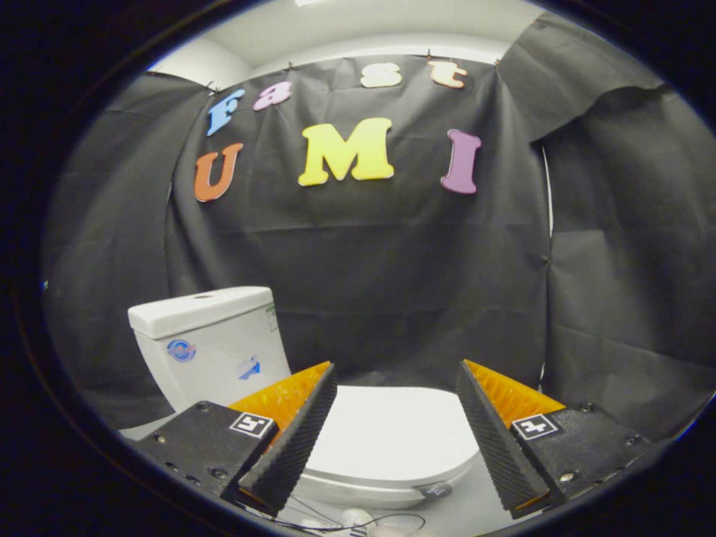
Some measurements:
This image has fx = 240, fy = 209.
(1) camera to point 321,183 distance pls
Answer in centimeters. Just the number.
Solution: 96
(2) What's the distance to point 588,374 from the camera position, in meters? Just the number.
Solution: 0.41
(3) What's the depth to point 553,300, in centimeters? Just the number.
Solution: 68
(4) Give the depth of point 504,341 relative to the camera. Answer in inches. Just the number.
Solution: 34
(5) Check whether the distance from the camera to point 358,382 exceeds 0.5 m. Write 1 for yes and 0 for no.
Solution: 1
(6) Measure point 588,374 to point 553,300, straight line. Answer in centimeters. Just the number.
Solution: 37
